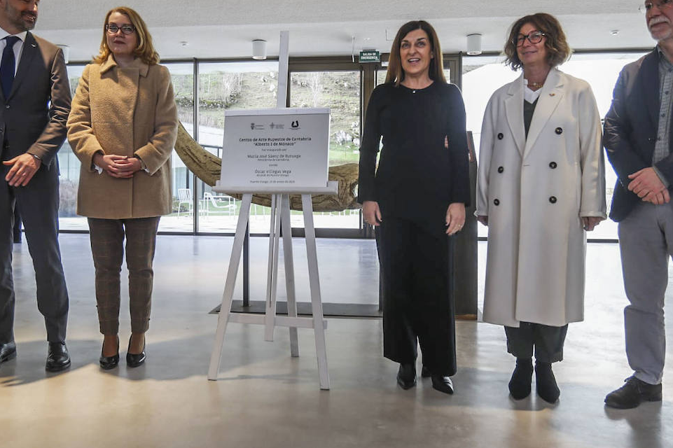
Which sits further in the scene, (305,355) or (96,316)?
(96,316)

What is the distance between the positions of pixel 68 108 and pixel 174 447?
1573 mm

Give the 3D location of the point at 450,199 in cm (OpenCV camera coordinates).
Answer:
(44, -10, 214)

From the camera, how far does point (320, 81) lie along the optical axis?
8905mm

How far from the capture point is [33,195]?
2.36 m

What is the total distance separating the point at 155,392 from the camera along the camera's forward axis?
222 cm

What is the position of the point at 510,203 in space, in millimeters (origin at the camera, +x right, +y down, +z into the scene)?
(669, -82, 2124)

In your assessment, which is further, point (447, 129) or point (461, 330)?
point (461, 330)

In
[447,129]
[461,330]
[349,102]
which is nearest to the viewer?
[447,129]

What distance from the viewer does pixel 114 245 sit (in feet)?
8.04

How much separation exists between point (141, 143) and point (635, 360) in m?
2.23

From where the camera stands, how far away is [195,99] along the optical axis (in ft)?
30.0

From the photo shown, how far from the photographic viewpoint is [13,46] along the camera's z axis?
2.36 meters

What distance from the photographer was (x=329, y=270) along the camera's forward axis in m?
5.55

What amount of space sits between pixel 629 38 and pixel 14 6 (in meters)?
8.02

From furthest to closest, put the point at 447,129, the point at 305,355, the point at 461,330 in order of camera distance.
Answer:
the point at 461,330, the point at 305,355, the point at 447,129

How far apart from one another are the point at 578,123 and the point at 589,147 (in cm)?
10

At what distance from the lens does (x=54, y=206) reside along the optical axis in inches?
96.2

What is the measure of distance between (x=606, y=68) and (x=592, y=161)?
788cm

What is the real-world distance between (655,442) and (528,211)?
0.85 meters

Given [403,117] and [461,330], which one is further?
[461,330]

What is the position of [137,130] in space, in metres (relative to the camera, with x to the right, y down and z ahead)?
(-0.89, -0.42, 2.38)

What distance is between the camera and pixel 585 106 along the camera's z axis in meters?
2.05
